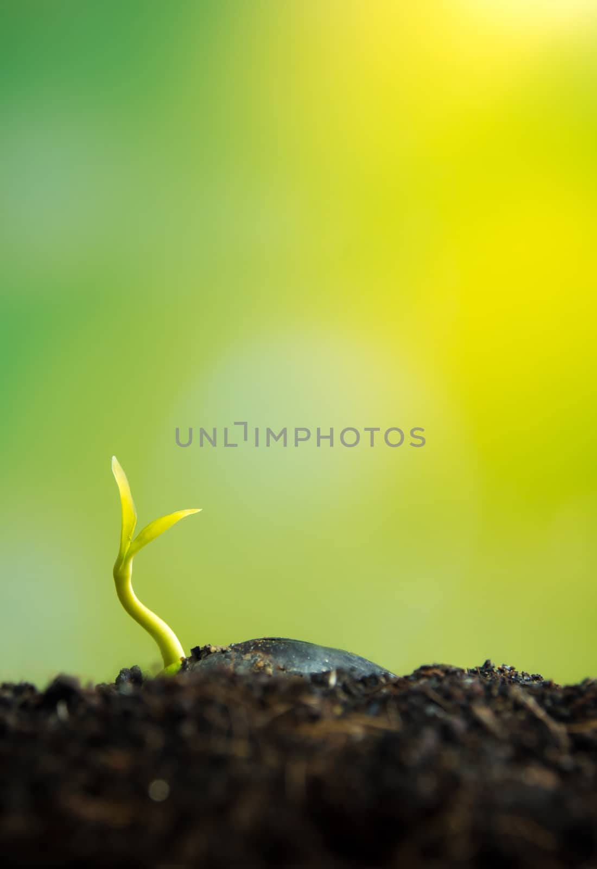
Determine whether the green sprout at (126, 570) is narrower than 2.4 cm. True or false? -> True
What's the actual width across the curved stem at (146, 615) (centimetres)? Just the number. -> 0.2
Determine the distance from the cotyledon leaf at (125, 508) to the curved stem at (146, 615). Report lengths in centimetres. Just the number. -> 1.2
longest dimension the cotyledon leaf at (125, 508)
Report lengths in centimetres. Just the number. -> 1.1
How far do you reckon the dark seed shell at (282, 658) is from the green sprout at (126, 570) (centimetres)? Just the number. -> 2.1
